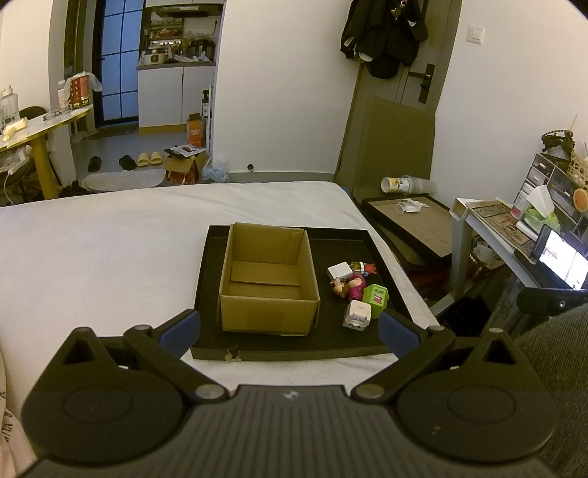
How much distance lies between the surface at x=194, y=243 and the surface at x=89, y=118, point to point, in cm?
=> approx 307.4 centimetres
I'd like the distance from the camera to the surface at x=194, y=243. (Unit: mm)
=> Maybe 619 millimetres.
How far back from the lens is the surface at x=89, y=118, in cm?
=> Around 229.2 centimetres.
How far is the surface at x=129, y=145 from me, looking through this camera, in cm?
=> The surface at x=129, y=145 sits about 211.7 centimetres away.
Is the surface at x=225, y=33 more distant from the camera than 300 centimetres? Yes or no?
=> no
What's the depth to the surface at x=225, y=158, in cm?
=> Roughly 170.6 centimetres from the viewpoint.
